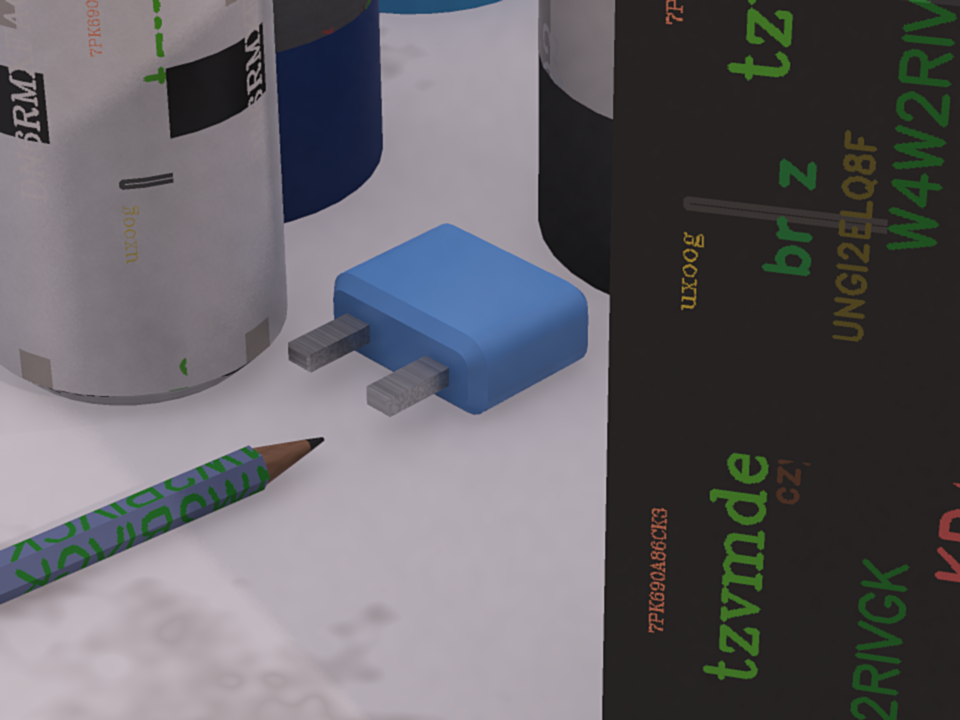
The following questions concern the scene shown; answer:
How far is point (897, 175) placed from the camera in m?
0.35

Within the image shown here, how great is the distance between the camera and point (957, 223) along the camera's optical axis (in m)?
0.35

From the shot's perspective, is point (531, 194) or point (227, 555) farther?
point (531, 194)

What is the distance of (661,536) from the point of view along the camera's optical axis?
38.7cm

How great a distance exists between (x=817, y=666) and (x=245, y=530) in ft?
0.52

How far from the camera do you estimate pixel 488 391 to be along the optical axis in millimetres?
547

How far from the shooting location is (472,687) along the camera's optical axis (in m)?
0.48

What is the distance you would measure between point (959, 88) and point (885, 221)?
2.0 centimetres

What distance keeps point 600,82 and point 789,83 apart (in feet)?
0.73

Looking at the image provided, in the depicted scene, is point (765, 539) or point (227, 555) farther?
point (227, 555)

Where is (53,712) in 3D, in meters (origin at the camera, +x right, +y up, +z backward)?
(-0.070, -0.058, -0.479)

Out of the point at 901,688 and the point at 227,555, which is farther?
the point at 227,555

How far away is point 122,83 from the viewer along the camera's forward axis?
0.52 m

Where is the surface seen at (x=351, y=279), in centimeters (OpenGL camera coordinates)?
(-2.5, 1.6, -56.4)

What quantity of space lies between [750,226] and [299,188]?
0.873ft

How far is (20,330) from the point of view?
548 millimetres

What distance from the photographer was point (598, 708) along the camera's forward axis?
0.48 m

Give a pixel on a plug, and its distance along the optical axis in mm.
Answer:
[450, 323], 548 mm
